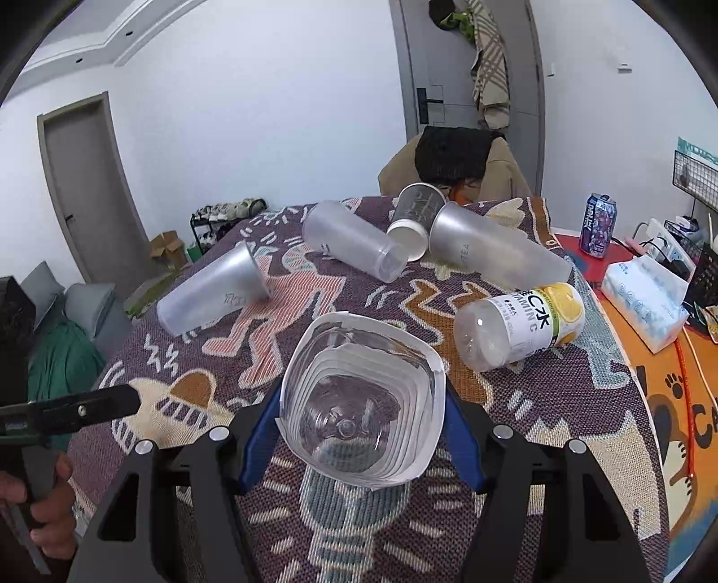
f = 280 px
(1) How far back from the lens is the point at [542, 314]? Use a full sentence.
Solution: The distance between the lens and the point at [542, 314] is 20 centimetres.
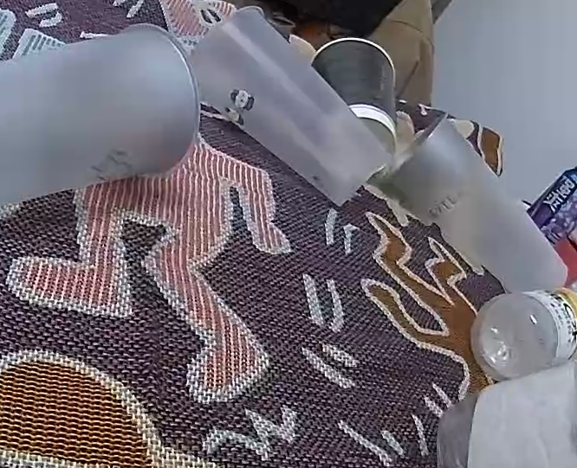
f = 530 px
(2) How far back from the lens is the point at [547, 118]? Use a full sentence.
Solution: The distance between the lens and the point at [547, 118] is 132 centimetres.
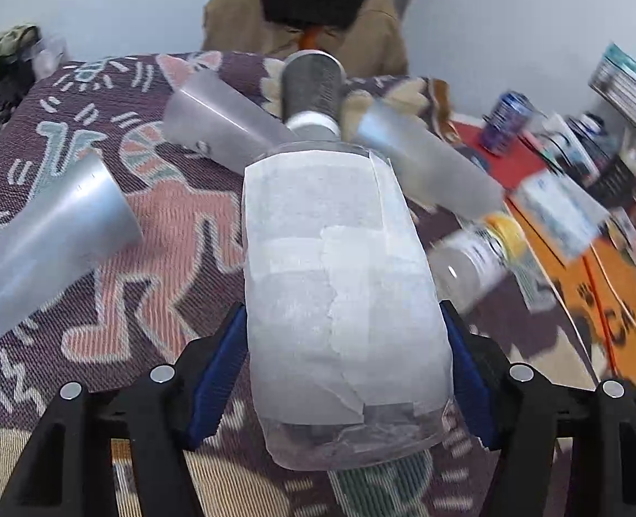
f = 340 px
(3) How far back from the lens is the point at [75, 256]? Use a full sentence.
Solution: The distance between the lens and the point at [75, 256] is 20 centimetres.
